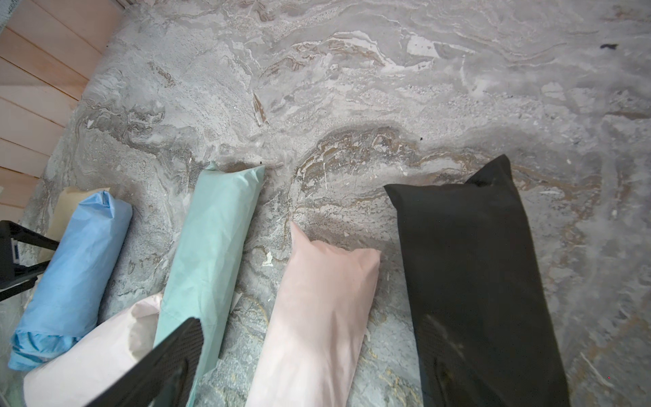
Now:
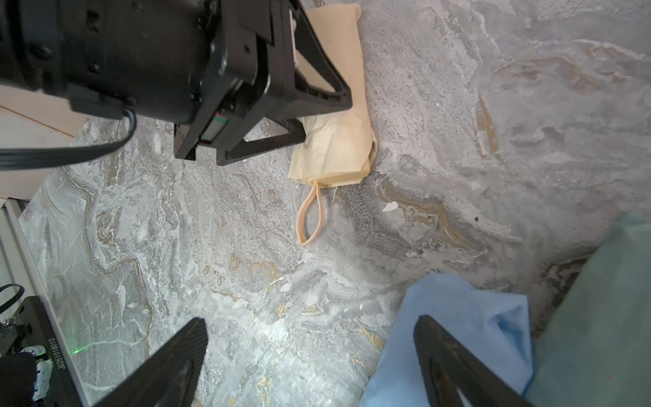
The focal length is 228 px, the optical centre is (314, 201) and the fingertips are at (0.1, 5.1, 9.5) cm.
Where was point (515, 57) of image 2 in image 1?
[267, 65]
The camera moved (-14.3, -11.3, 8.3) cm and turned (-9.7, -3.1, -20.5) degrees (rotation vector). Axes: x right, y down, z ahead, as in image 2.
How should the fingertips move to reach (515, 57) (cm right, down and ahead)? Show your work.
Same point in image 1: (267, 65)
Lens distortion: small
Corrected for the turn = (267, 65) rotated by (9.7, 3.1, 20.5) degrees = (338, 0)
Shift in x = 338 - 515 = -177 px
Pixels from centre = 338 - 314 = 24 px
Depth = (focal length × move right - pixels from centre × move ahead) / shift = (228 × (-14.3) - 24 × 8.3) / (-177) = (-3260.4 - 199.2) / (-177) = -3459.6 / (-177) = 19.5 cm
Right of the camera ≈ 17.3 cm
Down from the camera ≈ -11.5 cm
From the fingertips = (right, down, depth) - fingertips = (17.3, -11.5, 19.5) - (0.1, 5.1, 9.5) = (17.2, -16.6, 10.0) cm
Would the fingertips close on that exact spot? no
